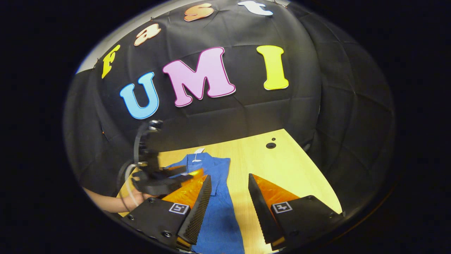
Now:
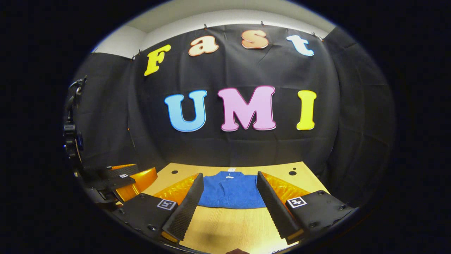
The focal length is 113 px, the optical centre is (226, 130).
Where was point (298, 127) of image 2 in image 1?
[266, 87]
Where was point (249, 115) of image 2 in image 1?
[200, 83]
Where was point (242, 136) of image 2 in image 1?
[200, 109]
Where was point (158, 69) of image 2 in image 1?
[111, 68]
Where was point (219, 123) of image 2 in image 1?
[172, 100]
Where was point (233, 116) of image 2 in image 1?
[183, 88]
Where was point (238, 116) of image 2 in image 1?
[188, 87]
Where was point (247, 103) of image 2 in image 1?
[194, 70]
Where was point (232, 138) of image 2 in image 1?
[189, 113]
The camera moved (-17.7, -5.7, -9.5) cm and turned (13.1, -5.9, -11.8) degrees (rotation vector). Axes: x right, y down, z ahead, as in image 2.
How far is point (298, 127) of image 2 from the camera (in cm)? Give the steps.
Match in image 1: (266, 87)
Lens distortion: too large to triangulate
Depth ≈ 66.7 cm
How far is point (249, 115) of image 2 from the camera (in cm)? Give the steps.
Match in image 1: (200, 83)
Lens distortion: too large to triangulate
Depth ≈ 69.7 cm
